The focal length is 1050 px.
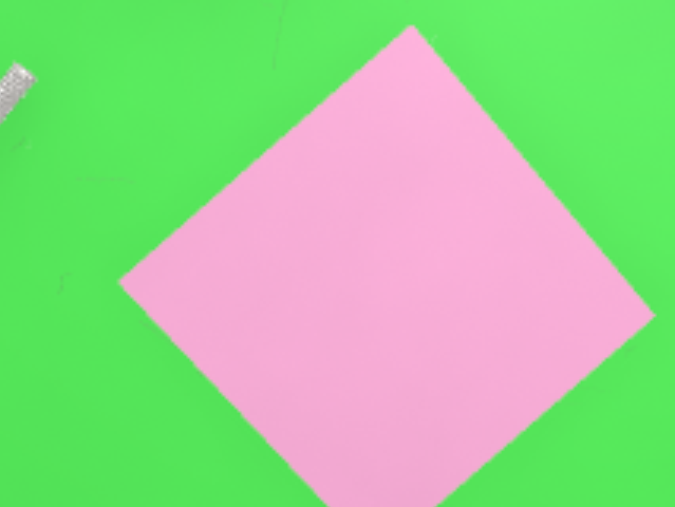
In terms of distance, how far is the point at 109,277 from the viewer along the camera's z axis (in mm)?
245

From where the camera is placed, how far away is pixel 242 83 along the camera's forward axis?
24.1cm

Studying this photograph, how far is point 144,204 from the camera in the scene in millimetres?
243

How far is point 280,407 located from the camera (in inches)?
9.56

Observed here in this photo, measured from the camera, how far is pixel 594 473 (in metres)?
0.245

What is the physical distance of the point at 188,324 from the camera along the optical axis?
24.2cm

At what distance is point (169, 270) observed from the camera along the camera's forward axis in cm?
24.1

